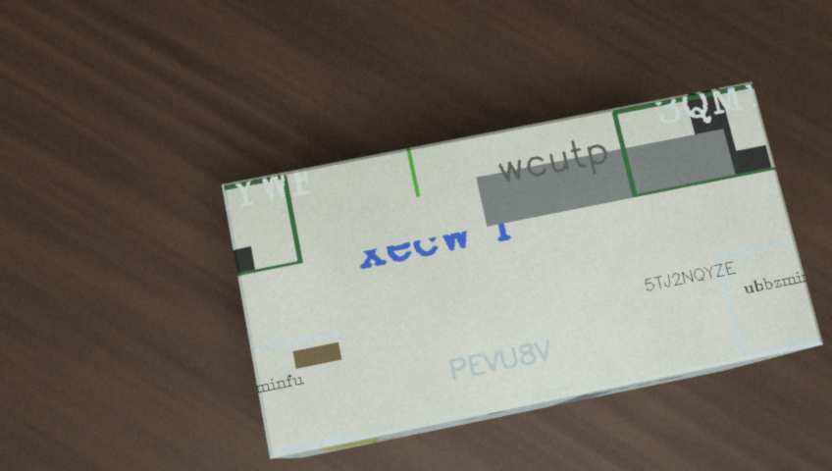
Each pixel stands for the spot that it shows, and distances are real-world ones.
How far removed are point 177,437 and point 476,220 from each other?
11.9cm

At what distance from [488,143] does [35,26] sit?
0.523 ft

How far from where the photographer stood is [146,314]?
0.318 m

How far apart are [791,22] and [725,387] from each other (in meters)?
0.111

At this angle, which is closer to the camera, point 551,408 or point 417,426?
point 417,426

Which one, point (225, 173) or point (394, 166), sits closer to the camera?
point (394, 166)

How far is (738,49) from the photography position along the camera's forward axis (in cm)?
33.5

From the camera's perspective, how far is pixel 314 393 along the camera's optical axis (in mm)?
237

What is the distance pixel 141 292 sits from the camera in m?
0.319

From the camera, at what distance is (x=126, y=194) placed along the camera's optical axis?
32.4cm

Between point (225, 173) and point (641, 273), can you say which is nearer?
point (641, 273)

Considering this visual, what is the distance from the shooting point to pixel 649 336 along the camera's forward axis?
240mm

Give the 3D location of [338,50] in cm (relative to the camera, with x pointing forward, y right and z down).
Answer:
(33.4, -2.3, -5.4)

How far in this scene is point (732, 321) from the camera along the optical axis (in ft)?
0.791

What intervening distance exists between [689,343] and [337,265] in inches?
3.02

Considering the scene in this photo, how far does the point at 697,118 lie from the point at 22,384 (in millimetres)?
195

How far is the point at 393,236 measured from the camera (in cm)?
24.4

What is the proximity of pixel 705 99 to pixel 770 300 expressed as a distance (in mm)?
46

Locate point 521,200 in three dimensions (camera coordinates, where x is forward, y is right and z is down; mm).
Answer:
(246, 23, -8)

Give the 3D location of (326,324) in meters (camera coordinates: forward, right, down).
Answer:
(0.240, -0.019, 0.019)

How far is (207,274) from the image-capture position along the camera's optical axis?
0.320 m
